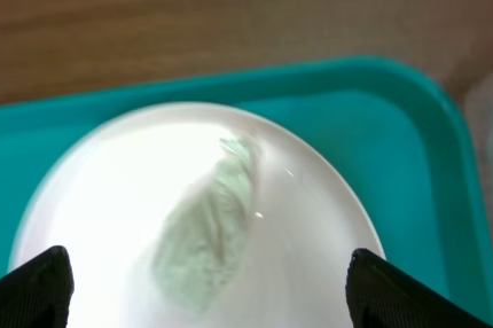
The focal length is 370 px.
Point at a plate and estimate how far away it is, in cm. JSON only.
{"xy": [120, 179], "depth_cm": 20.4}
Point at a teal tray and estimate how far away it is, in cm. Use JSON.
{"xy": [377, 117], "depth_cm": 19.1}
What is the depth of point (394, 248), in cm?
18.2
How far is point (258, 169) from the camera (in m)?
0.187
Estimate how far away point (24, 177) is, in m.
0.233
